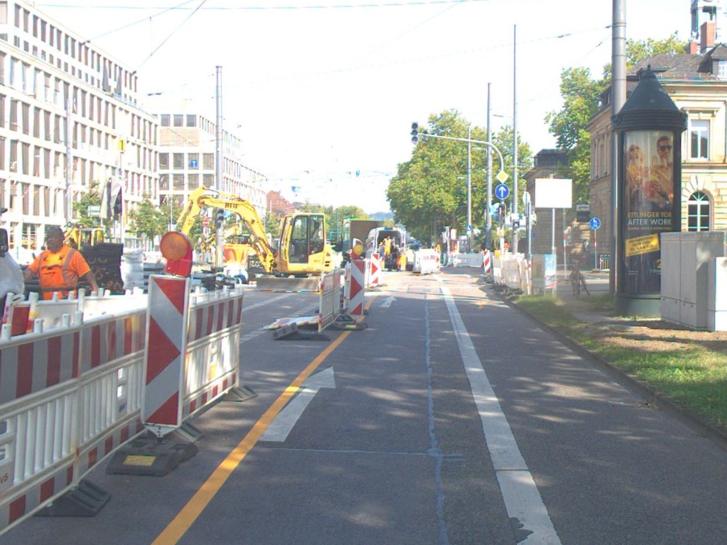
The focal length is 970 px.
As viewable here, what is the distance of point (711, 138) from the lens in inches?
2113

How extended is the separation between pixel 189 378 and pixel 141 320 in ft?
1.77

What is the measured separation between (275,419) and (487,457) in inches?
88.4

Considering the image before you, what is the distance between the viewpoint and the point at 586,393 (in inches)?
430

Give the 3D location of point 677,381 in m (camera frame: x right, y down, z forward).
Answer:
(3.48, 1.16, 10.58)

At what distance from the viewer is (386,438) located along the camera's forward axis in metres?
8.11

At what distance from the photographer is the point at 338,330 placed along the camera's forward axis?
1860cm

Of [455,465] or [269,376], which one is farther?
[269,376]

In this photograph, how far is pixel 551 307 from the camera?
23.2 metres

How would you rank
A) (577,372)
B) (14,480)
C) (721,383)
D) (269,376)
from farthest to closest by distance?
(577,372)
(269,376)
(721,383)
(14,480)

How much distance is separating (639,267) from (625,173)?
2.03 metres

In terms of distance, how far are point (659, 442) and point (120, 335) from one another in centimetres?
443

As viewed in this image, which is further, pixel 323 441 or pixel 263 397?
pixel 263 397

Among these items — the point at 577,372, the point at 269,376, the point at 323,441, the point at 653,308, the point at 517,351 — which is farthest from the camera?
the point at 653,308

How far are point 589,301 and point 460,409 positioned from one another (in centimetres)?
1664

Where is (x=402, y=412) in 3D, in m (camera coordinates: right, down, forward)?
(0.38, 1.29, 9.44)

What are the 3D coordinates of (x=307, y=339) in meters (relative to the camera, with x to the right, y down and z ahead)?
(-0.93, 1.07, 16.51)

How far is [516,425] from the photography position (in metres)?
8.83

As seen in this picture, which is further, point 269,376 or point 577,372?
point 577,372

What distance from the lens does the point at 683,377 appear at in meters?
10.9

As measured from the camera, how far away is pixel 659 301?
20863 mm

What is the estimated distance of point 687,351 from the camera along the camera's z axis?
45.0 ft

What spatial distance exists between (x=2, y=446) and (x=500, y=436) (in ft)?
14.8
